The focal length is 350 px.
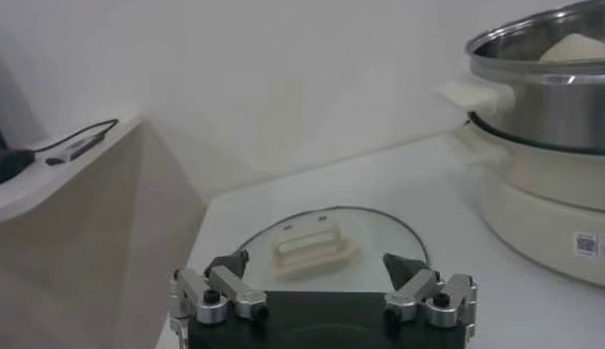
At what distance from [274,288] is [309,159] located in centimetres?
33.3

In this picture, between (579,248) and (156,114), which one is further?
(156,114)

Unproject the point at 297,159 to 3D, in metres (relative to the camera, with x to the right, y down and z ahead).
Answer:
(-0.011, -0.031, 0.726)

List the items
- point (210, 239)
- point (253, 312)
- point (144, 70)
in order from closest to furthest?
point (253, 312), point (210, 239), point (144, 70)

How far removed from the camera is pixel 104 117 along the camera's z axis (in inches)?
26.87

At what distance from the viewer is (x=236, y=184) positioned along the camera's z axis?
2.453 feet

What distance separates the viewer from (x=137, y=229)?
2.595ft

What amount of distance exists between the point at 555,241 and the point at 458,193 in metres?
0.189

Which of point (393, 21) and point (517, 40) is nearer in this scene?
point (517, 40)

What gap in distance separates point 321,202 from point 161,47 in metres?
0.401

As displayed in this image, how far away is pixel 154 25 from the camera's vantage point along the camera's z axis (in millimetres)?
613

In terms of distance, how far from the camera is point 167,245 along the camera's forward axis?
0.810 metres

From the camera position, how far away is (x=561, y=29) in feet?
1.387

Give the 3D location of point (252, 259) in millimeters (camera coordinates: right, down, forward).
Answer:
(-73, 124, 512)

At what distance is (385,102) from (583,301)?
45.2cm

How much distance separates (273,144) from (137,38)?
1.030 ft

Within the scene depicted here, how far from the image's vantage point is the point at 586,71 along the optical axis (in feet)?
0.827

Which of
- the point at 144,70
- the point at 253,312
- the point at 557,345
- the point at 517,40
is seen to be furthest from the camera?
the point at 144,70

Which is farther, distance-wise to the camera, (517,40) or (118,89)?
(118,89)

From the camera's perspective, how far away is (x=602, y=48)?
1.248 ft

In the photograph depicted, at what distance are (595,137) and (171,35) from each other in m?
0.623

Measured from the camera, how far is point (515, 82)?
29.9 centimetres

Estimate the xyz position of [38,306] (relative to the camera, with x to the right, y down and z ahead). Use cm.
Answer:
(-66.7, 33.2, 87.4)
